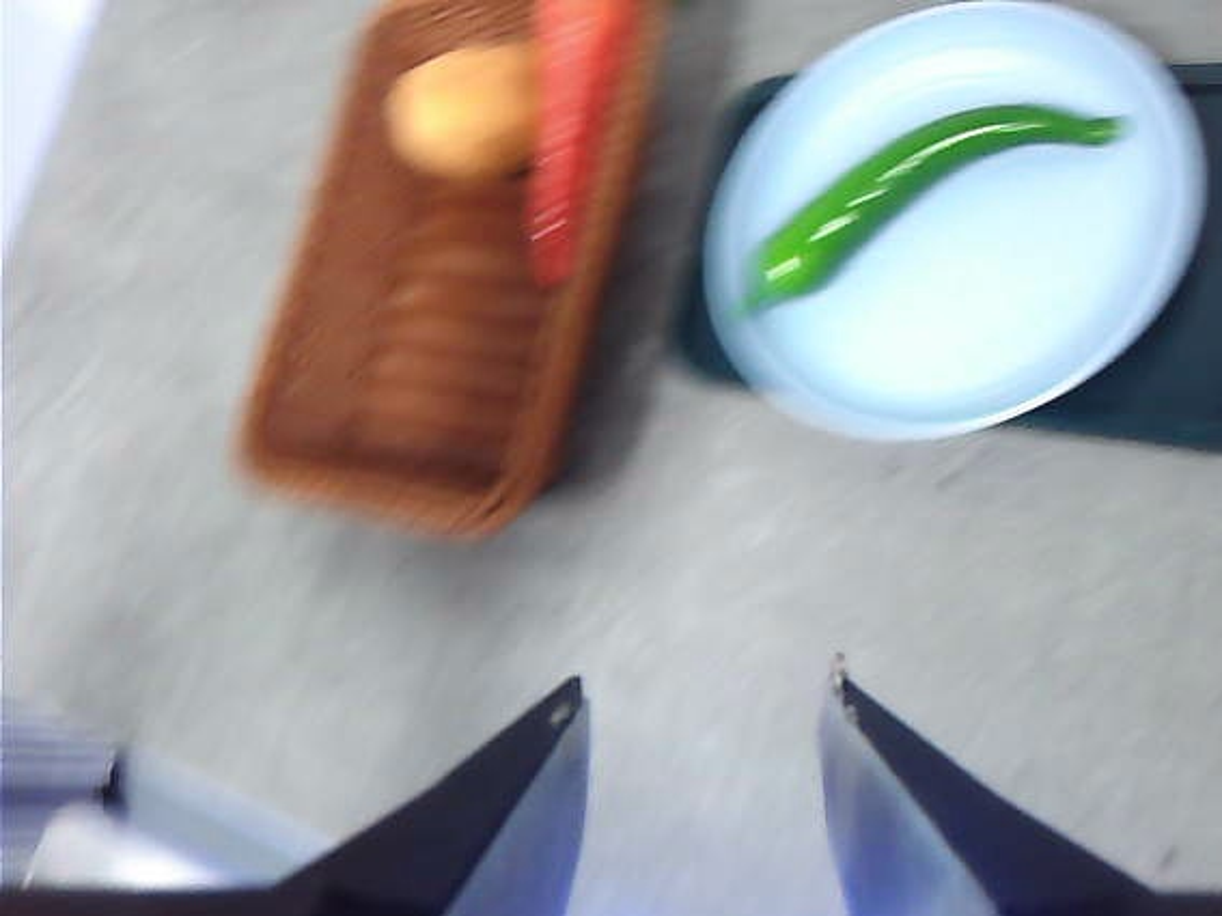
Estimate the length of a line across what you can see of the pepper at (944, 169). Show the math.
Actual size: about 14.1 cm
Edge pixels: (755, 265), (1063, 110)
Apparent size = sqrt((1063 - 755)^2 + (265 - 110)^2) = 345 px
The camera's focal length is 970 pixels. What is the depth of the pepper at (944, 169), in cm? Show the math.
Depth = focal length * actual size / apparent size = 970 * 14.1 / 345 = 39.6 cm
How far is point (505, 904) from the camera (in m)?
0.091
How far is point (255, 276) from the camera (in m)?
0.636
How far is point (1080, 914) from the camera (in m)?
0.064
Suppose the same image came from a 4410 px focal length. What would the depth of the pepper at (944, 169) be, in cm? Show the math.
Depth = focal length * actual size / apparent size = 4410 * 14.1 / 345 = 180.2 cm
